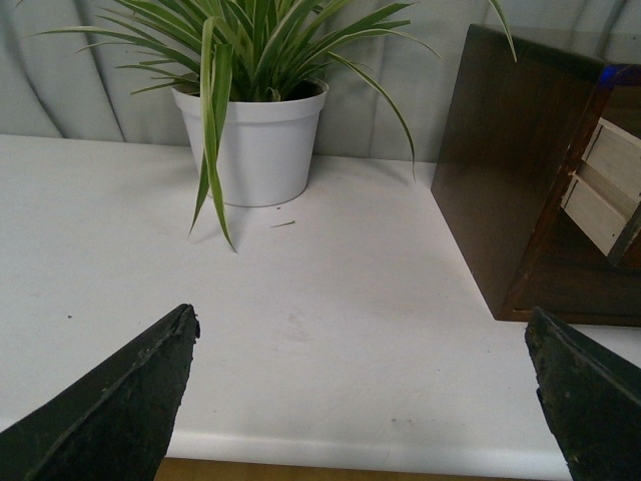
> If I wanted my jaws lined up with the drawer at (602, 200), how far would I slide sideways?
(1) right by 16.7 cm
(2) left by 16.7 cm
(1) right by 16.7 cm
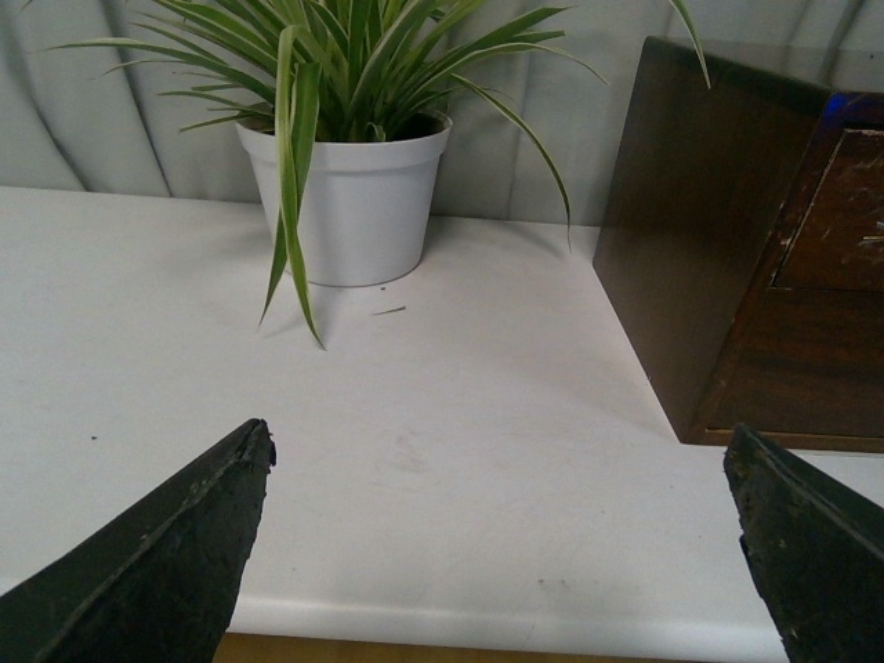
> If I wanted my jaws lined up with the drawer at (836, 254), how far would I slide sideways?
(1) left by 18.9 cm
(2) right by 18.9 cm
(2) right by 18.9 cm
